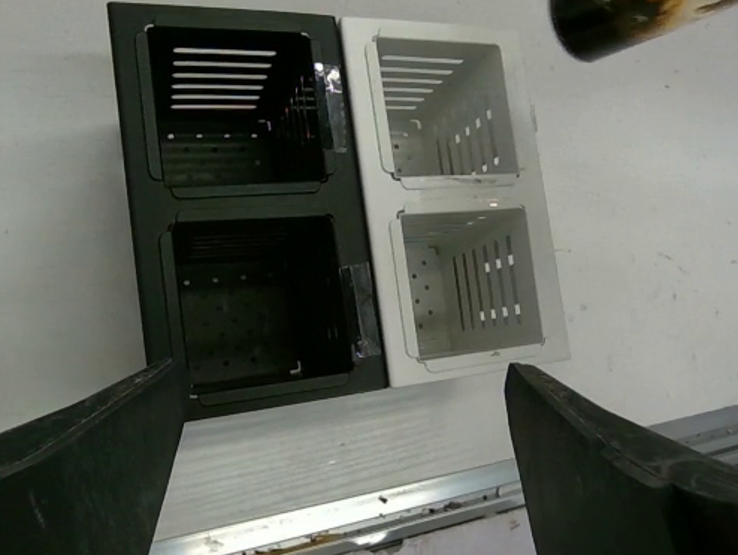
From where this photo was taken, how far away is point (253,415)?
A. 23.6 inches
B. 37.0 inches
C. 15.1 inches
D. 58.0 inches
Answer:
C
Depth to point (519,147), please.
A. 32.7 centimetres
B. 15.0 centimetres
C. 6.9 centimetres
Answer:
A
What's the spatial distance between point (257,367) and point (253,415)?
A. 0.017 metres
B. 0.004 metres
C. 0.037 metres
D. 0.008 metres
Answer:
C
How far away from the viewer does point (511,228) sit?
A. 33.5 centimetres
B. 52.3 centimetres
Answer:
A
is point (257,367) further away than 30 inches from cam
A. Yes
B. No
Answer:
B
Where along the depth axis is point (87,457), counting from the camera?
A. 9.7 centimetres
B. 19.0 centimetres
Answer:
A
